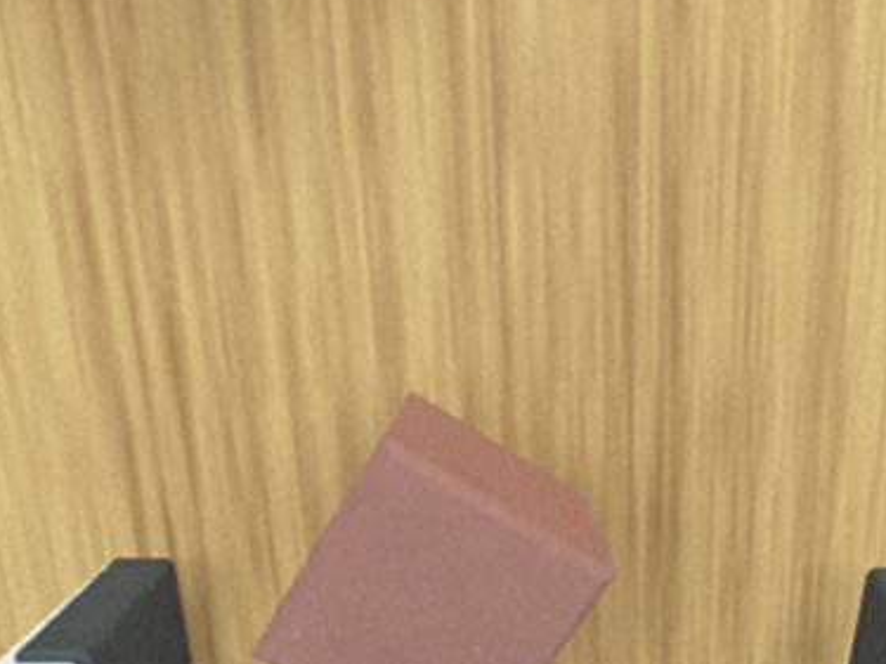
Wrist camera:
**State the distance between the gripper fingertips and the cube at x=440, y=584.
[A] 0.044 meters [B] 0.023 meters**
B

